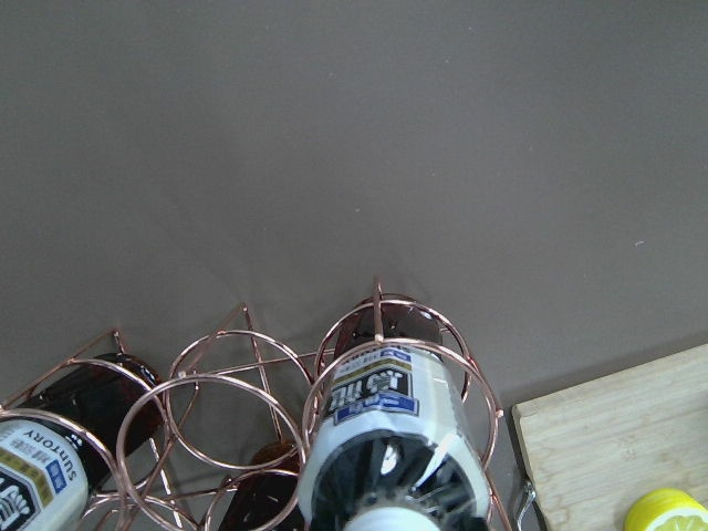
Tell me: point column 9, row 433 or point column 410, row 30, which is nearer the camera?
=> In the comparison between point column 9, row 433 and point column 410, row 30, the closer to the camera is point column 9, row 433.
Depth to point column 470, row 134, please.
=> Relative to the camera, point column 470, row 134 sits at a depth of 32.1 centimetres.
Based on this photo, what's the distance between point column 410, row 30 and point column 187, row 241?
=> The vector from point column 410, row 30 to point column 187, row 241 has a length of 18.9 centimetres.
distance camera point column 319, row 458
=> The depth of point column 319, row 458 is 17.0 centimetres.
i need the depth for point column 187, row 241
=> From the viewpoint of this photo, point column 187, row 241 is 32.7 centimetres away.
